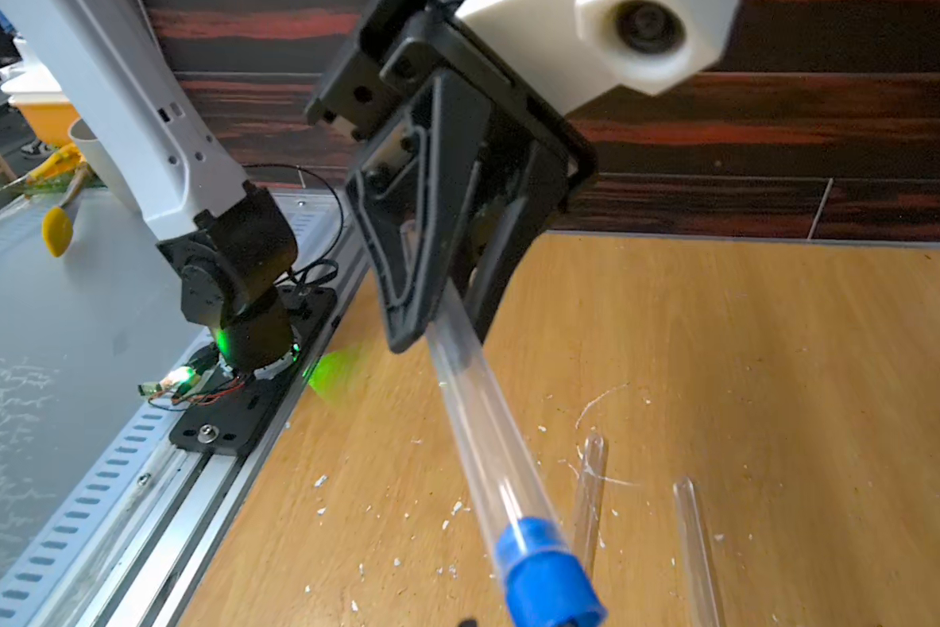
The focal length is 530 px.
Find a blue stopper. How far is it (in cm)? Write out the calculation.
Pixel: (551, 595)
Endpoints: (507, 602), (579, 564)
Apparent span = √((579 - 507)² + (602 - 564)²) = 81 px
Actual span ≈ 1.5 cm
Depth = focal length × actual span / apparent span = 530 × 1.5 / 81 = 9.8 cm
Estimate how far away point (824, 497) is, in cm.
38.6
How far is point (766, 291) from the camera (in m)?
0.564
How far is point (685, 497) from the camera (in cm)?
39.1
